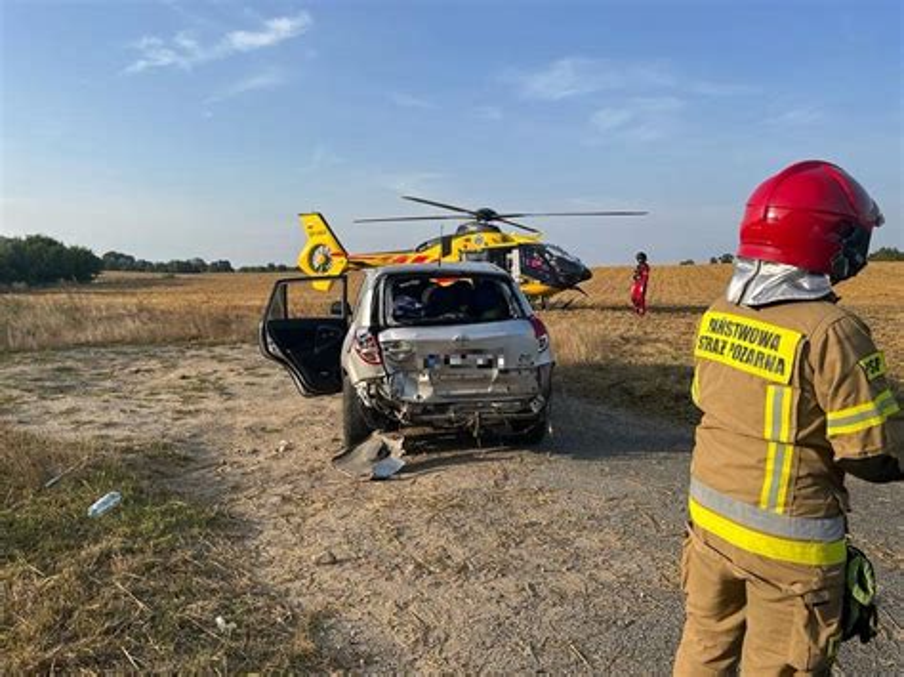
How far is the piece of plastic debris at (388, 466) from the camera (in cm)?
641.4
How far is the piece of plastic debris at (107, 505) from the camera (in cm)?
525.0
